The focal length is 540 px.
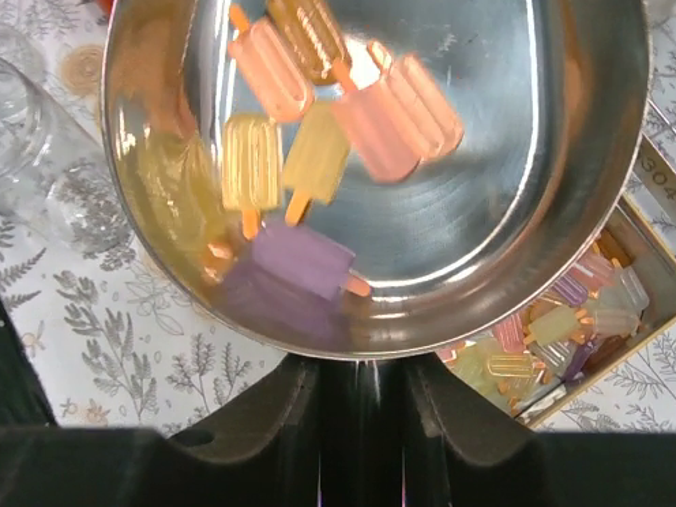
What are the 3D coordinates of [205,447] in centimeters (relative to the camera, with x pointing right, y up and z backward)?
(-1.7, -2.5, -6.9)

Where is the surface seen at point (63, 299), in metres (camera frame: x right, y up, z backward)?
(-0.172, -0.029, -0.344)

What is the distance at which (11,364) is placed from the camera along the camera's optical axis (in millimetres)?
336

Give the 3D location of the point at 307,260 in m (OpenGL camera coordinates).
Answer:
(-0.007, -0.002, -0.121)

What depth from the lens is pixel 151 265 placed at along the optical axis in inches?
13.71

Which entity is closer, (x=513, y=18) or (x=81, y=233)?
(x=513, y=18)

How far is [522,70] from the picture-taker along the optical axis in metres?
0.119

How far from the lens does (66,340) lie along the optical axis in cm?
33.7

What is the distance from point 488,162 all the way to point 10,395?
1.088 feet

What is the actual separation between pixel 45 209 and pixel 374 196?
0.229 meters

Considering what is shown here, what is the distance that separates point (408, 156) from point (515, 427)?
0.064 m

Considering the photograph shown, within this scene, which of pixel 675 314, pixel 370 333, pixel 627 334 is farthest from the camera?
pixel 627 334

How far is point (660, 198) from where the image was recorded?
30.8cm

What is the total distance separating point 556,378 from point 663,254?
0.301 feet

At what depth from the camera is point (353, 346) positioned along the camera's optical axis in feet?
0.352

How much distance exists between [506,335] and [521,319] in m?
0.014

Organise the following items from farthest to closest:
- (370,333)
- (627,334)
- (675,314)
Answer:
(627,334) → (675,314) → (370,333)

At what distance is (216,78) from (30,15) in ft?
1.177

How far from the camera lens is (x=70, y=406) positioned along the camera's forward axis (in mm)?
327

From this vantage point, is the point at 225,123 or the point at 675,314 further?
the point at 675,314

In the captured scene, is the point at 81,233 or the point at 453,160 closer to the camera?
the point at 453,160

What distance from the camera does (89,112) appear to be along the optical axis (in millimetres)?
378

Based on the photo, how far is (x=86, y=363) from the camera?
333 mm
